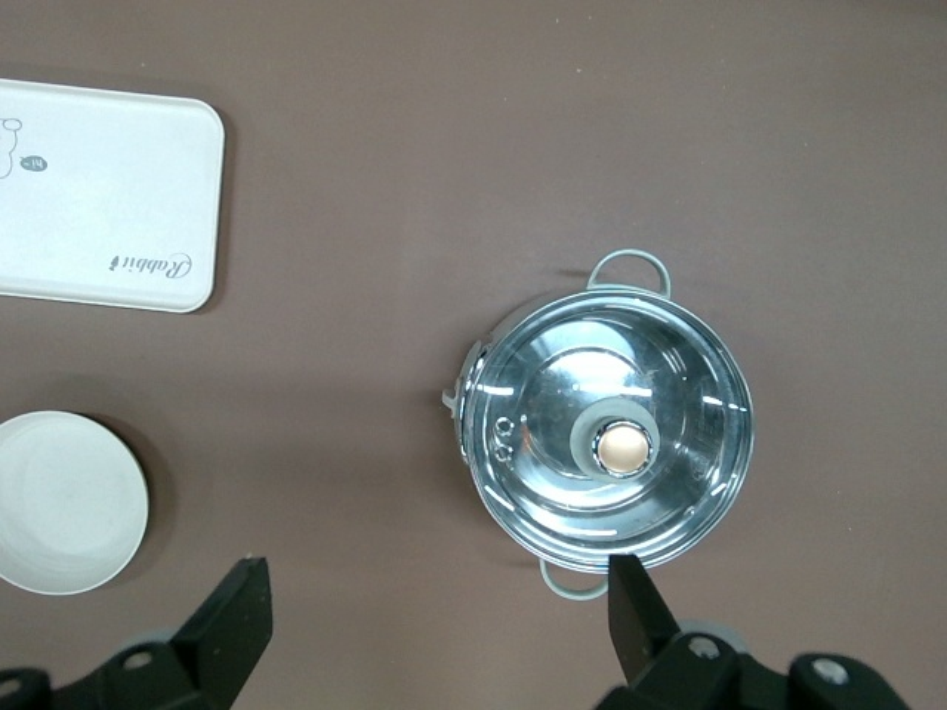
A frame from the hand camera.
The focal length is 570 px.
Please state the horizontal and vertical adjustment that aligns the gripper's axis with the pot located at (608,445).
right 11.0 cm, then down 3.5 cm

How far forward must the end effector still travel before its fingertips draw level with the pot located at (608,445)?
25.4 cm

